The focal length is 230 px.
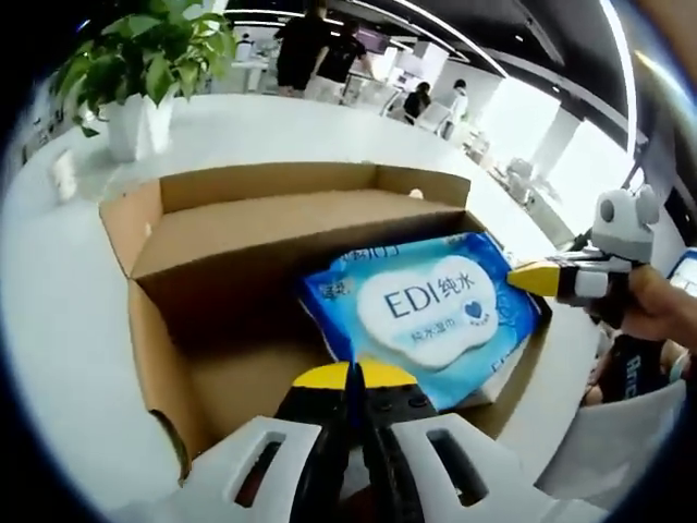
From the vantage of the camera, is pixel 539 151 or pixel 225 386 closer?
pixel 225 386

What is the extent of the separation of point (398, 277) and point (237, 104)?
0.745 meters

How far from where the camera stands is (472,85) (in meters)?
4.036

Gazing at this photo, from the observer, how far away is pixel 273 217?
162 millimetres

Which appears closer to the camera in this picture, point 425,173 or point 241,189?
point 241,189

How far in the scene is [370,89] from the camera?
81.23 inches

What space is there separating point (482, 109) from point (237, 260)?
621.3cm

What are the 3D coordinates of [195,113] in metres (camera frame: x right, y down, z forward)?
(-0.444, -0.405, 0.421)

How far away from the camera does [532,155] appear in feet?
11.214

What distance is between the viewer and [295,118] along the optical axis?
53.0 centimetres

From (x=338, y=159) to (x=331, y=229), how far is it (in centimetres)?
32.3

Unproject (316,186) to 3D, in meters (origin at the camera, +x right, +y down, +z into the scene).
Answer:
(-0.051, -0.094, 0.280)

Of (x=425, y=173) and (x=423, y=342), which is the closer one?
(x=423, y=342)

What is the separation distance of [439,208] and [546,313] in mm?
158

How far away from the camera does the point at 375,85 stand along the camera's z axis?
200.5 centimetres

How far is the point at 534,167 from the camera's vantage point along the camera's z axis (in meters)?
2.954

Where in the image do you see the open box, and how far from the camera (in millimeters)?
(163, 272), 84 millimeters

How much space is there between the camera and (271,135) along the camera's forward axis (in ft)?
1.352
